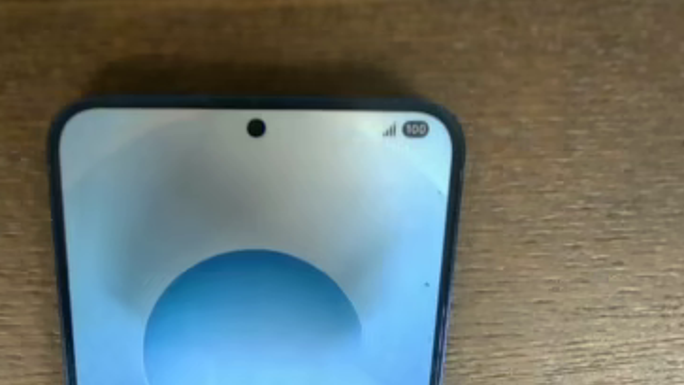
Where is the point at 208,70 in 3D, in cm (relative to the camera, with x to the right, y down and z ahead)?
(-2.6, -2.3, 11.8)

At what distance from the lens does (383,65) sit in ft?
0.405

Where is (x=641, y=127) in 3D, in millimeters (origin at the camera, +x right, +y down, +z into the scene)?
(60, -13, 134)

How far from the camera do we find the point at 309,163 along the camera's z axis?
11.6cm

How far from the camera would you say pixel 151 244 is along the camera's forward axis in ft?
0.375

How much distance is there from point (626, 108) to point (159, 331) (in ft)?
0.341

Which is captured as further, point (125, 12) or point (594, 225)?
point (594, 225)

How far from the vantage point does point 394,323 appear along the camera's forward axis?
0.123 metres

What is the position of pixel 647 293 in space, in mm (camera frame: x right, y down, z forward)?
(66, 22, 141)

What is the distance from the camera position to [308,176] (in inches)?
4.57

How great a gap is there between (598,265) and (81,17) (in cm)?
11.7

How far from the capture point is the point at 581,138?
0.434ft

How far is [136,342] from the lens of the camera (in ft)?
0.381

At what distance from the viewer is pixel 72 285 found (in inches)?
4.47

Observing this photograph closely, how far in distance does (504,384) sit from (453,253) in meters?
0.036

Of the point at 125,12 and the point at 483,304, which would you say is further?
the point at 483,304

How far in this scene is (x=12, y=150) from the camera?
0.115 m

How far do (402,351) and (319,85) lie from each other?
0.183 ft

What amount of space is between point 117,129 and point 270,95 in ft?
0.098

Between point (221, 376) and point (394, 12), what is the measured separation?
0.079 meters
